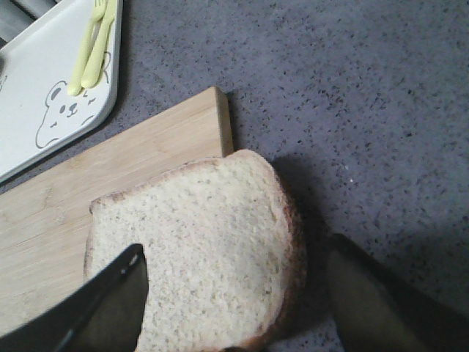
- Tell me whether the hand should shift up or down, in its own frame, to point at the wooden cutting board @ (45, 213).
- Down.
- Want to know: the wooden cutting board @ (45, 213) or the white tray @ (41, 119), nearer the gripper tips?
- The wooden cutting board.
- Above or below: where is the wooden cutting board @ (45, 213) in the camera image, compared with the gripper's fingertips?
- Above.
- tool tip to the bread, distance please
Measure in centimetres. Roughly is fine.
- 7 cm.
